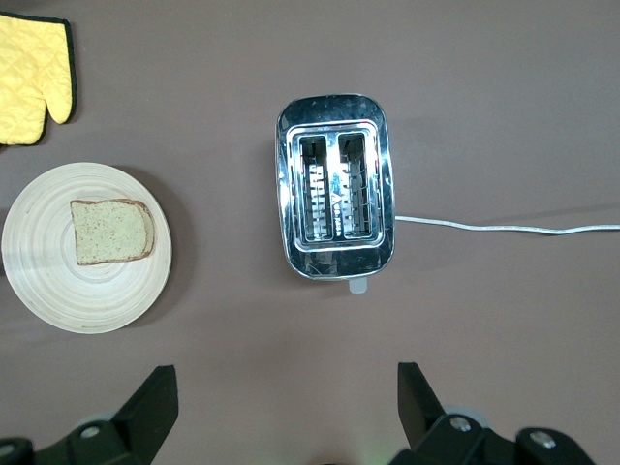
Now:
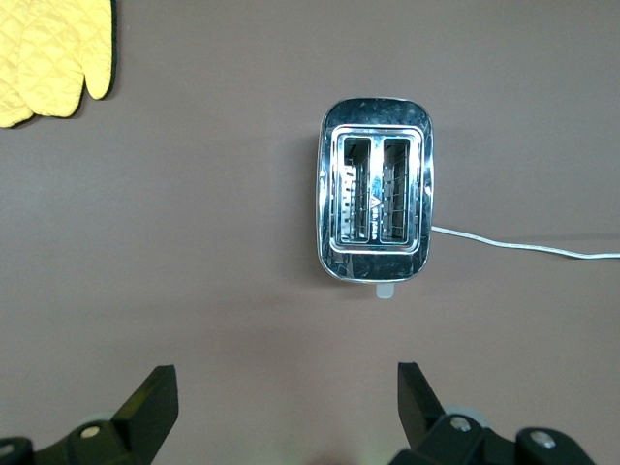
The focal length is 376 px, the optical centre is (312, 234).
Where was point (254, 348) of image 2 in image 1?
[240, 354]
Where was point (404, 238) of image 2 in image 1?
[369, 232]
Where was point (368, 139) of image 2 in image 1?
[323, 136]
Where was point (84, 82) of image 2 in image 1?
[46, 108]
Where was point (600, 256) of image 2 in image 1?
[575, 230]
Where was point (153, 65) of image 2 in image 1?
[113, 84]
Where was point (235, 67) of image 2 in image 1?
[194, 78]
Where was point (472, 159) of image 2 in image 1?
[438, 146]
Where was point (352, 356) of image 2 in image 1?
[338, 353]
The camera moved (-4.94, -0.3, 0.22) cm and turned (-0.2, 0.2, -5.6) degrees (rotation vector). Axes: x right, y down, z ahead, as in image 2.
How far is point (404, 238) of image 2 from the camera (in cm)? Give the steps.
In image 1: (369, 232)
Lens distortion: small
With the camera's turn undone = (369, 232) rotated by (0.2, -0.2, 5.6) degrees = (368, 236)
Shift in x = 368 − 404 = -36 px
Pixels from centre = 368 − 312 = 56 px
Depth = (focal length × move right − pixels from centre × move ahead) ÷ shift = (376 × (-4.94) − 56 × 0.22) ÷ (-36) = (-1857.44 − 12.32) ÷ (-36) = -1869.76 ÷ (-36) = 51.9 cm
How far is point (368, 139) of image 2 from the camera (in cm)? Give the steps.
In image 1: (323, 136)
Lens distortion: small
With the camera's turn undone = (323, 136) rotated by (0.2, -0.2, 5.6) degrees = (331, 136)
Shift in x = 331 − 368 = -37 px
Pixels from centre = 331 − 312 = 19 px
Depth = (focal length × move right − pixels from centre × move ahead) ÷ shift = (376 × (-4.94) − 19 × 0.22) ÷ (-37) = (-1857.44 − 4.18) ÷ (-37) = -1861.62 ÷ (-37) = 50.3 cm
